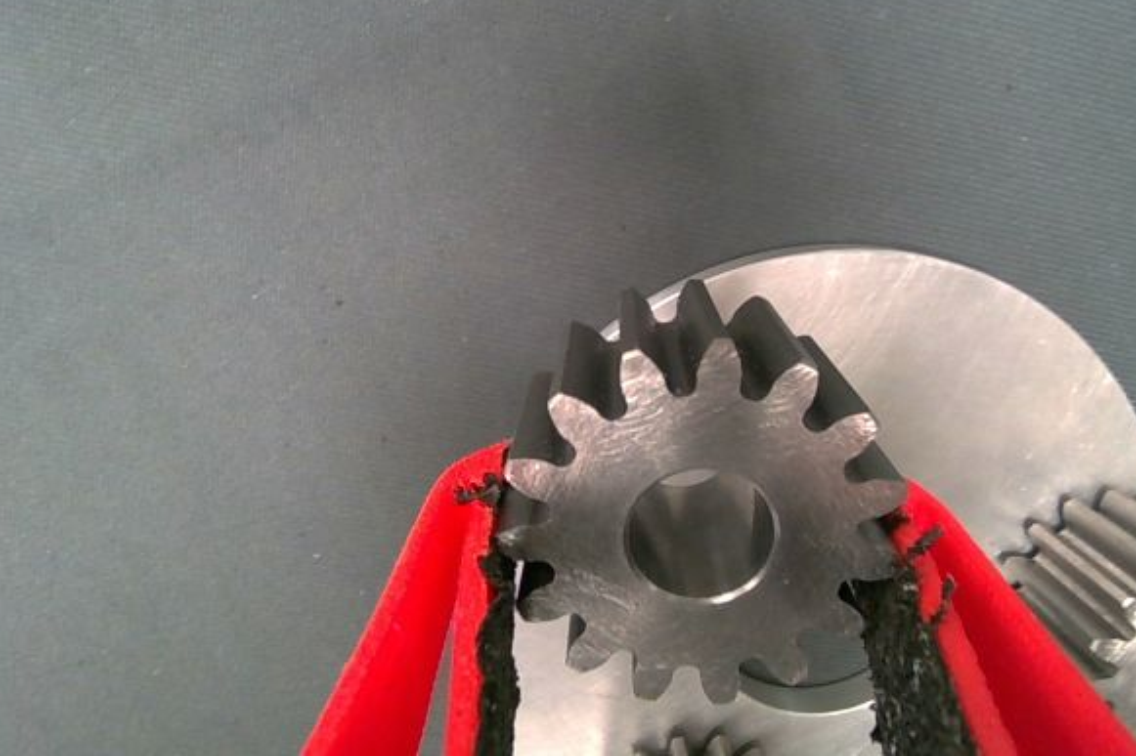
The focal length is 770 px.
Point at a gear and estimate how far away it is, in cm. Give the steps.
Position in the image: (697, 516)
Edges: (651, 697), (754, 298)
Size in pixels = sqrt((754 - 651)^2 + (697 - 298)^2) = 412 px
Actual size ≈ 4.6 cm
Distance from the camera = focal length * actual size / size in pixels = 770 * 4.6 / 412 = 8.6 cm
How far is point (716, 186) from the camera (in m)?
0.137
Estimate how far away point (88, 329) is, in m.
0.132
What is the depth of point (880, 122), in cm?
13.7
